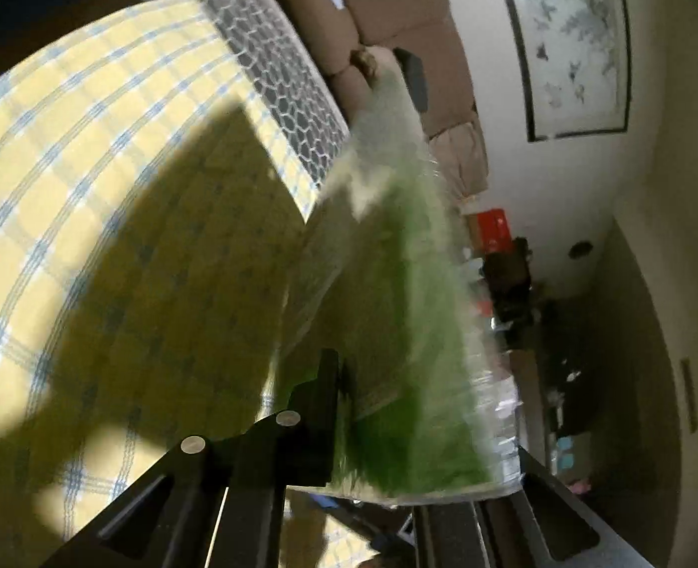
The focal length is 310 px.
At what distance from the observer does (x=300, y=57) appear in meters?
0.417

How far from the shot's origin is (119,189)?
13.7 centimetres

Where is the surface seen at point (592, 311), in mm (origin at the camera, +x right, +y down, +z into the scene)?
(3193, 368, 3110)

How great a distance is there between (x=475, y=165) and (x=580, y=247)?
2.032 m

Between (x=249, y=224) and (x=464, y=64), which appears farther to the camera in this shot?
(x=464, y=64)

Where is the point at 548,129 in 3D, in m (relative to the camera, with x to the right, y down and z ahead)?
(1.444, -1.109, 1.670)

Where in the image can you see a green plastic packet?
(400, 348)

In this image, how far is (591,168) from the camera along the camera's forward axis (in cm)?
185.8

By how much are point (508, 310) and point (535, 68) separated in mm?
2584

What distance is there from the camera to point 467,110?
5.029ft

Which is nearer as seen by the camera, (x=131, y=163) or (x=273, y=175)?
(x=131, y=163)

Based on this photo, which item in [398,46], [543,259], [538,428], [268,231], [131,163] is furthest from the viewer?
[543,259]

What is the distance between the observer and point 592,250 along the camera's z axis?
8.871 feet

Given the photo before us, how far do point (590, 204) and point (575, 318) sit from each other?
1646 millimetres

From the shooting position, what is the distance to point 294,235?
1.061 feet

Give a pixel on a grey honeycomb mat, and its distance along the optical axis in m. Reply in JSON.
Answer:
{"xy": [290, 98], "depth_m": 0.364}

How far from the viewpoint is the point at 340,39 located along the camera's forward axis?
0.783 metres

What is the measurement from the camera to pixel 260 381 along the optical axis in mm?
233

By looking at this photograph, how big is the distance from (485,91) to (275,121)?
1.832m

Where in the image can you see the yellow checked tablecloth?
(76, 168)

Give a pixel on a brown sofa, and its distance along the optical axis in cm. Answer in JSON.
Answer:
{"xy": [400, 33], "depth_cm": 112.0}
